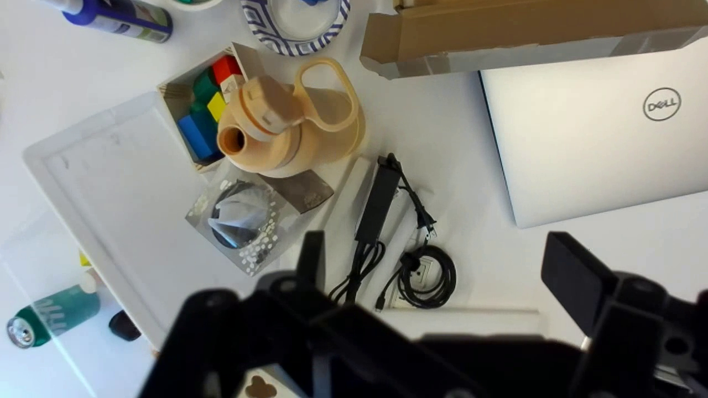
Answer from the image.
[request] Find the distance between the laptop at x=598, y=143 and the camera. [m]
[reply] 0.484 m
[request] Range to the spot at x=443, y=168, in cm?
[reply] 54.9 cm
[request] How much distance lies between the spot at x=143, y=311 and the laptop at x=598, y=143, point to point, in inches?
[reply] 24.7 in
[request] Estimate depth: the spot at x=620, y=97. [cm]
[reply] 46.9 cm
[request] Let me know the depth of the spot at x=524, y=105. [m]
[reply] 0.491 m
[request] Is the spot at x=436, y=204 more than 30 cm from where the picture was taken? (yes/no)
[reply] yes
